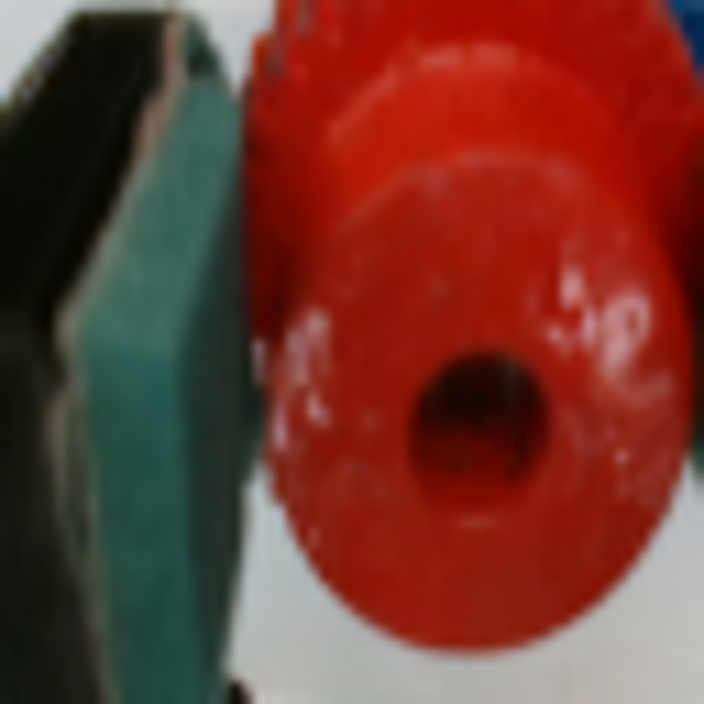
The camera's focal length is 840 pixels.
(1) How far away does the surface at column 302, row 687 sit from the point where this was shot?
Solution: Roughly 36 cm
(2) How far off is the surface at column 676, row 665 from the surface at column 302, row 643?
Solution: Roughly 17 cm
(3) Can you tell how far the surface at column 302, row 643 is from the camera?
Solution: Roughly 35 cm
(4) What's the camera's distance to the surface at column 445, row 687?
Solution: Roughly 36 cm
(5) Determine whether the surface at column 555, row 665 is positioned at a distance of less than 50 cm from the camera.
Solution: Yep
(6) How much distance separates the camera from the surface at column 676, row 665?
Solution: Roughly 35 cm
